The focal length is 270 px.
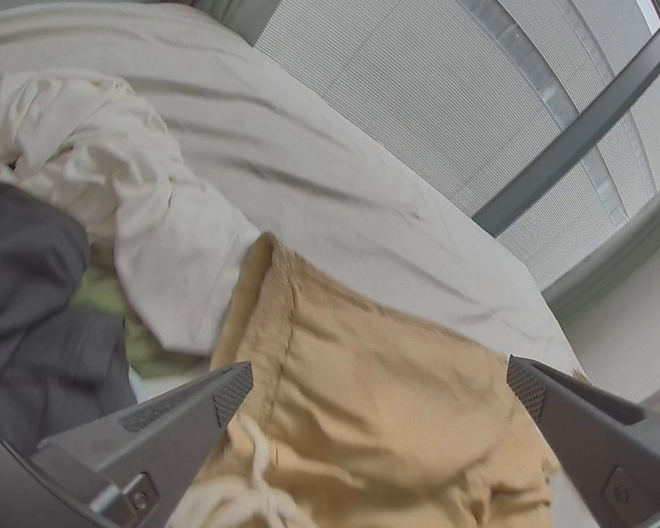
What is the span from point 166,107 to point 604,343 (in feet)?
7.521

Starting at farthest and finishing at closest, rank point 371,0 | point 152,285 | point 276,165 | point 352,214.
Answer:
1. point 371,0
2. point 352,214
3. point 276,165
4. point 152,285

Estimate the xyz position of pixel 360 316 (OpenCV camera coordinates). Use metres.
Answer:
(0.032, 0.057, 0.292)

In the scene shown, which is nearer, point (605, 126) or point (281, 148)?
point (281, 148)

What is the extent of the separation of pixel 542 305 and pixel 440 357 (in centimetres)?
102.0

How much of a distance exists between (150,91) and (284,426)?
1.340ft

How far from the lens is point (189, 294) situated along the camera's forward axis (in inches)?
6.78

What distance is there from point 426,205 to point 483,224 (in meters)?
0.686

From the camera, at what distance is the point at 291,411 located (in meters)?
0.155

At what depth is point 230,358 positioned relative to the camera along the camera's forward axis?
16.3cm

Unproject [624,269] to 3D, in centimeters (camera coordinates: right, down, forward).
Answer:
(186.4, 10.7, 115.1)

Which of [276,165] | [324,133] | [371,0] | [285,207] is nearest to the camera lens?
[285,207]

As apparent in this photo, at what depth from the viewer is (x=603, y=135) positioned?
78.2 cm

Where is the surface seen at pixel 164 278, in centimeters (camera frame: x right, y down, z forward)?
(-10.4, 1.1, 16.3)

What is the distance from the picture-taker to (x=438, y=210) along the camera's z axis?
2.686ft

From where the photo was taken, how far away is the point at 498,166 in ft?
3.586

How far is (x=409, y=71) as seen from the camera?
33.90 inches

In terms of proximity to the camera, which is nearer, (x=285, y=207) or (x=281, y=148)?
(x=285, y=207)

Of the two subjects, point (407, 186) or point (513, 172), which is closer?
point (407, 186)

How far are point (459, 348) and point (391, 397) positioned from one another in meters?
0.199

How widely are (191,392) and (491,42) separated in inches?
51.09

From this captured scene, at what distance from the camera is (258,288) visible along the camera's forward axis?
194mm

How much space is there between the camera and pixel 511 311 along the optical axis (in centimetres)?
63.6
